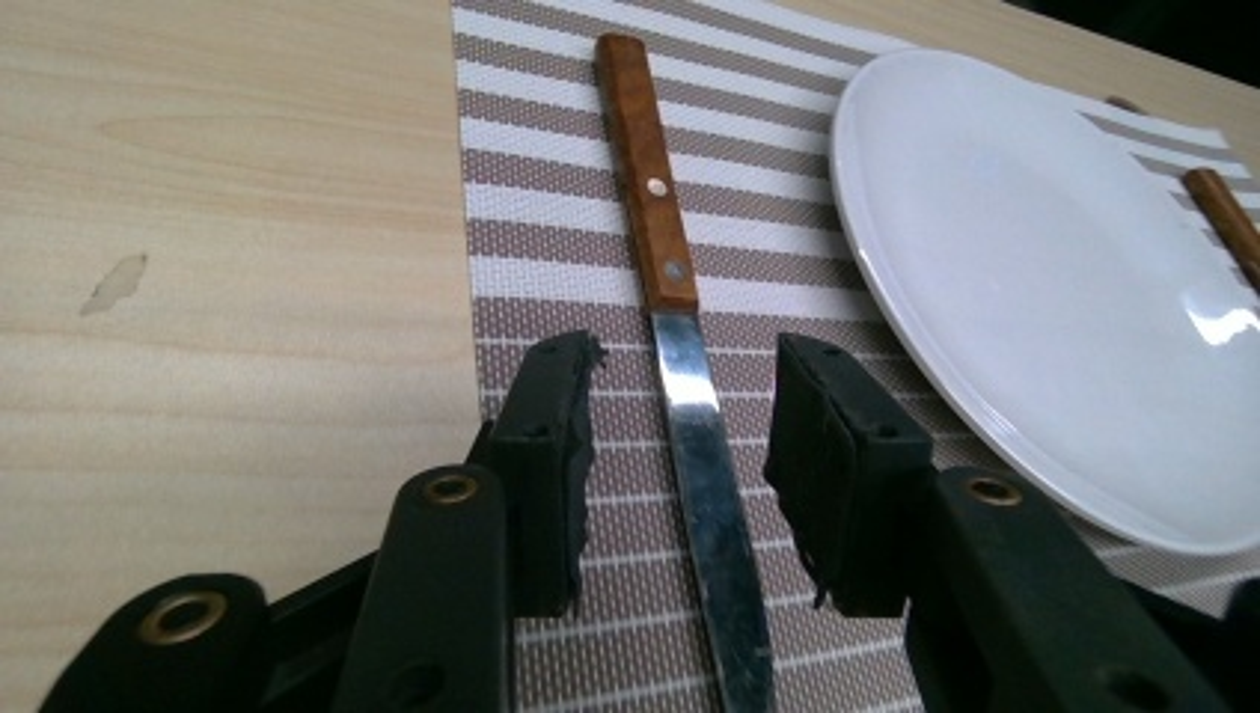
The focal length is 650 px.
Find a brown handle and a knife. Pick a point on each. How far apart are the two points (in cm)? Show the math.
Brown handle: pixel (637, 129), depth ≈ 18.5 cm
Knife: pixel (723, 562), depth ≈ 14.0 cm
Offset across the image ≈ 11.2 cm
Depth offset = 18.5 - 14.0 = 4.5 cm
Distance = √(offset across the image² + depth offset²) = √(11.2² + 4.5²) = 12.1 cm
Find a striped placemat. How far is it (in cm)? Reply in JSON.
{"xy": [753, 63], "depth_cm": 23.9}
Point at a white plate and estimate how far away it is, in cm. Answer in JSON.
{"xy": [1068, 307], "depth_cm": 23.5}
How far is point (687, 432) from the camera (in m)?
0.151
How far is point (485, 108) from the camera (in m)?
0.180
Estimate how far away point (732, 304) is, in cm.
18.0
